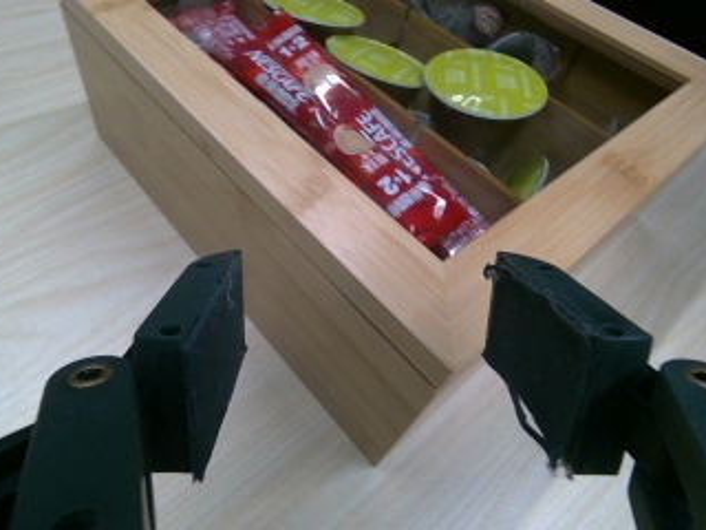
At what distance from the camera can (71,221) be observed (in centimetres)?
22.4

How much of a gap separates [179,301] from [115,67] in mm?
155

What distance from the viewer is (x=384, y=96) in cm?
19.9

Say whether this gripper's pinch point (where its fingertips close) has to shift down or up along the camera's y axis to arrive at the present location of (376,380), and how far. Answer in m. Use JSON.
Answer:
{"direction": "down", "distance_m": 0.029}

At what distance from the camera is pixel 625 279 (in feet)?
0.871

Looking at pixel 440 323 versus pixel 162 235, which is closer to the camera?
pixel 440 323

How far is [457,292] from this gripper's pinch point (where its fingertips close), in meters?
0.029

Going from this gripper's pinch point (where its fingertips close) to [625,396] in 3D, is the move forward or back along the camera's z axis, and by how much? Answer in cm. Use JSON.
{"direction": "back", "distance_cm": 4.1}

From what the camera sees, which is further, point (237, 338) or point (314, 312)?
point (314, 312)

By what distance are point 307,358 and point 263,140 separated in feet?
0.269

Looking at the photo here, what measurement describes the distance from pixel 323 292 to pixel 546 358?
7.7 centimetres

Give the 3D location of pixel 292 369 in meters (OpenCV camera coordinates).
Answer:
(-0.026, 0.044, 0.200)

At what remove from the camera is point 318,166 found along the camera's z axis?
15.0 centimetres

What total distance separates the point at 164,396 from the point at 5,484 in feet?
0.071

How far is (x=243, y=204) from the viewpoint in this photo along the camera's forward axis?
15.8 centimetres

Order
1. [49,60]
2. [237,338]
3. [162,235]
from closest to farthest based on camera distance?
1. [237,338]
2. [162,235]
3. [49,60]

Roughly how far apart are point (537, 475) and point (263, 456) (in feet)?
0.353

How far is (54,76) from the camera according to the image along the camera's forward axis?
286 millimetres

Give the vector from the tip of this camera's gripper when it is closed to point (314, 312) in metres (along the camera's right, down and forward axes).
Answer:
(-0.017, 0.009, 0.044)

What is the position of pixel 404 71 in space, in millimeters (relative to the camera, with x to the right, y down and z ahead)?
(23, -88, 218)

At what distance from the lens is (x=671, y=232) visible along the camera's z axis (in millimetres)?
296

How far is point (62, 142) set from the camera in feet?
0.833

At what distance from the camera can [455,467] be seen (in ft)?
0.616

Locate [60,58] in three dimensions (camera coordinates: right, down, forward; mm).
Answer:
(-190, -134, 297)

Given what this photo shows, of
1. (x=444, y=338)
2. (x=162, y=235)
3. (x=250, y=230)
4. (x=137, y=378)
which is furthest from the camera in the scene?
(x=162, y=235)

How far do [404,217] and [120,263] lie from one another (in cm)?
13.6

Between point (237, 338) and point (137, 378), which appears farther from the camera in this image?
point (237, 338)
